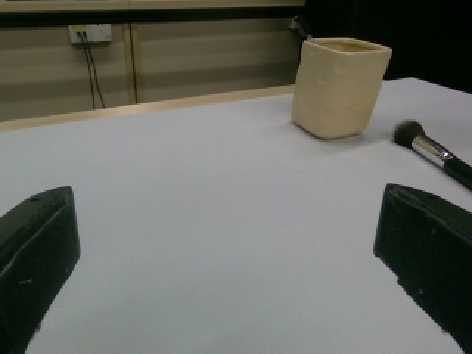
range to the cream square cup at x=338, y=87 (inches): 14.4
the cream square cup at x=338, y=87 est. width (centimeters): 9.9
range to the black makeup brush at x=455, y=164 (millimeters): 333
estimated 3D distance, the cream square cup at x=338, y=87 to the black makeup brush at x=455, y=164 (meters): 0.144
